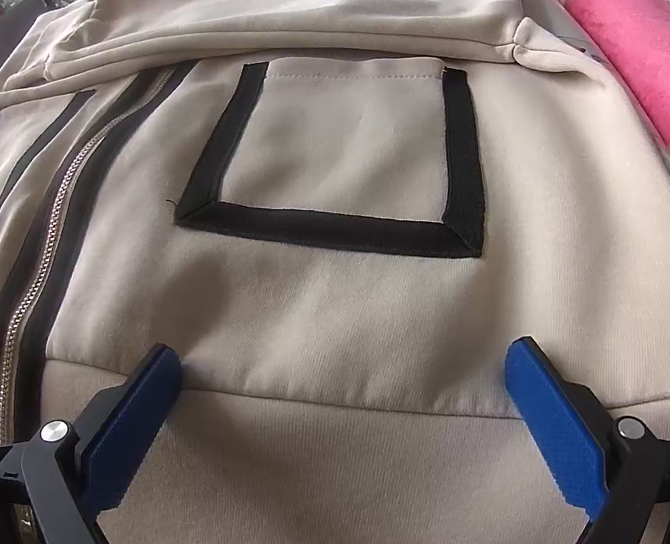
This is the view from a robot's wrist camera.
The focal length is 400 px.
Query: Between the surface at (520,177) and the surface at (535,424), what's closest to the camera? Return JSON.
Result: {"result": "surface at (535,424)"}
Query: Of the surface at (31,179) and the surface at (645,305), which lies nearer to the camera? Return JSON.
Result: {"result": "surface at (645,305)"}
Query: Please verify whether the lens is less than 200 mm from the surface at (599,179). Return JSON.
Result: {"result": true}
